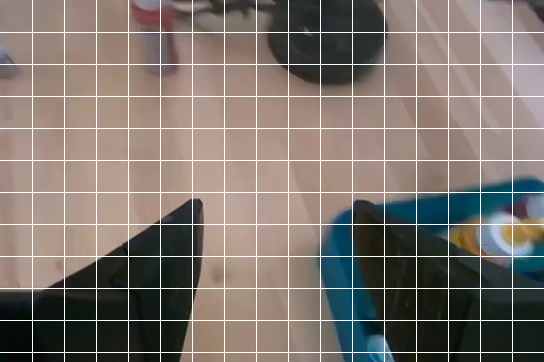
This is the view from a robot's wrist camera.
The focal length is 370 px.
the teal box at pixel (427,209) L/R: right
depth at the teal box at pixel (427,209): 28.3 cm
